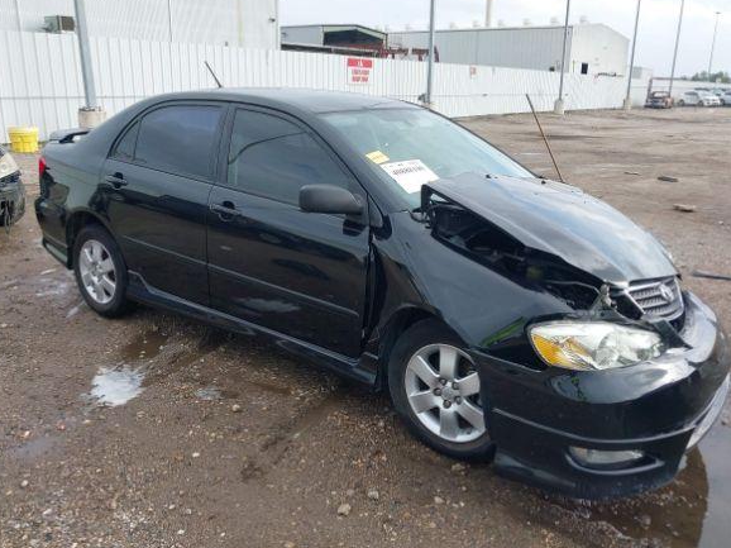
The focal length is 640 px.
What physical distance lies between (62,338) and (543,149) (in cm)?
1535

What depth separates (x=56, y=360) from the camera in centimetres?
398

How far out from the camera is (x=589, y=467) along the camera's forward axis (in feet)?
8.00

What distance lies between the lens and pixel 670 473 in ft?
8.14

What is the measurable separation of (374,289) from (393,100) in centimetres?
158

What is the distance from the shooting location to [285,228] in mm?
3316

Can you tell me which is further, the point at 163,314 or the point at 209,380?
the point at 163,314

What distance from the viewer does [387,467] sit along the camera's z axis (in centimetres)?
294

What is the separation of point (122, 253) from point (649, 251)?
10.7ft

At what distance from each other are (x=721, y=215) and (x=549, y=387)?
25.6ft

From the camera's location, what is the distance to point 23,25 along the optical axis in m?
21.0

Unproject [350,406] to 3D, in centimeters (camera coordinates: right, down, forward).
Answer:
(-8, 72, 345)

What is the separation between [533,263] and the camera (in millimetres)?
2650

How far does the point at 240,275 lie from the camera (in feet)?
11.7

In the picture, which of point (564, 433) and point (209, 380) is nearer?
point (564, 433)

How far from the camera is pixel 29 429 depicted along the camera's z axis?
3210 mm

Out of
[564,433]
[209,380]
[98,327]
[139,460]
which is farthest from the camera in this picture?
[98,327]

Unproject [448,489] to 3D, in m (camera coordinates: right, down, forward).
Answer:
(0.36, 0.94, 2.79)

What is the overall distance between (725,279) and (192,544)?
5.31 m

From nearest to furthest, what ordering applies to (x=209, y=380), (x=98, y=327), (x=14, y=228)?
(x=209, y=380) → (x=98, y=327) → (x=14, y=228)

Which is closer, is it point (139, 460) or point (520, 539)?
point (520, 539)

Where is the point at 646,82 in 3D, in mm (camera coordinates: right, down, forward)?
(25709, -17454, 57686)

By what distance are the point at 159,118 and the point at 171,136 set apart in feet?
0.73
